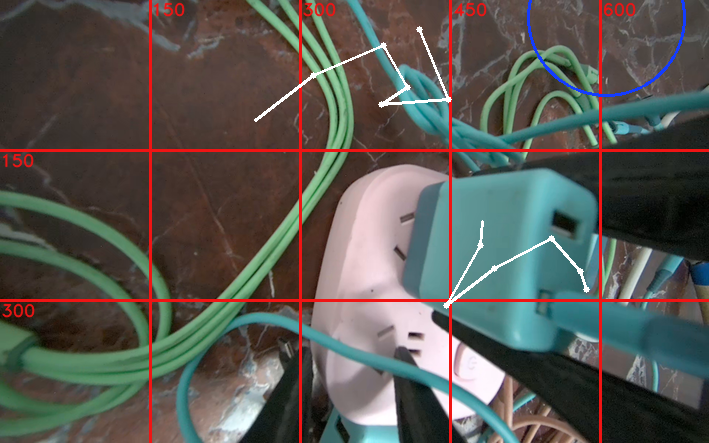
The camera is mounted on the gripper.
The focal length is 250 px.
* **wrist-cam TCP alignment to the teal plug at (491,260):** Right 0.04 metres; up 0.05 metres
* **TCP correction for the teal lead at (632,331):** Right 0.05 metres; up 0.05 metres
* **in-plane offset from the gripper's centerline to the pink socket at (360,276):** Right 0.00 metres; up 0.03 metres
